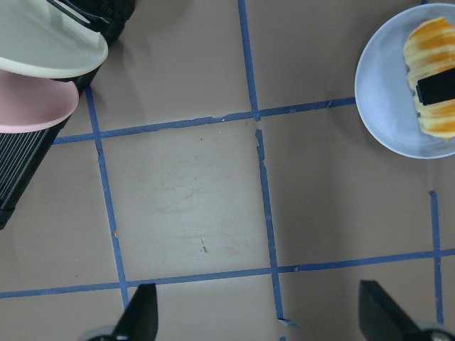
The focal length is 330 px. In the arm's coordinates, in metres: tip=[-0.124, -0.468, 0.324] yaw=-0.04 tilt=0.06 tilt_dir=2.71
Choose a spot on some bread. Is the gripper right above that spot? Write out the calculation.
Bread: at (429, 50)
Where the gripper would land: (252, 190)
Error right in the image ≈ 0.220 m
Error up in the image ≈ 0.181 m
Image right, in the arm's axes = (cos(yaw), sin(yaw)) = (cos(-0.04), sin(-0.04)) = (0.999, -0.040)
Image up, in the arm's axes = (-sin(yaw), cos(yaw)) = (0.040, 0.999)
Move = error right × image right + error up × image up = 0.220 × (0.999, -0.040) + 0.181 × (0.040, 0.999) = (0.227, 0.172) m
New position = tip + move = (-0.124, -0.468) + (0.227, 0.172) = (0.103, -0.296) m
Length of the move = √(0.227² + 0.172²) = 0.285 m
Lined up (within 0.02 m)? 0.285 ≥ 0.02, so no
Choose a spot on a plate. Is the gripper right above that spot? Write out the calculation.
Plate: at (387, 113)
Where the gripper would land: (252, 190)
Error right in the image ≈ 0.190 m
Error up in the image ≈ 0.108 m
Image right, in the arm's axes = (cos(yaw), sin(yaw)) = (cos(-0.04), sin(-0.04)) = (0.999, -0.040)
Image up, in the arm's axes = (-sin(yaw), cos(yaw)) = (0.040, 0.999)
Move = error right × image right + error up × image up = 0.190 × (0.999, -0.040) + 0.108 × (0.040, 0.999) = (0.194, 0.100) m
New position = tip + move = (-0.124, -0.468) + (0.194, 0.100) = (0.070, -0.368) m
Length of the move = √(0.194² + 0.100²) = 0.218 m
Lined up (within 0.02 m)? 0.218 ≥ 0.02, so no
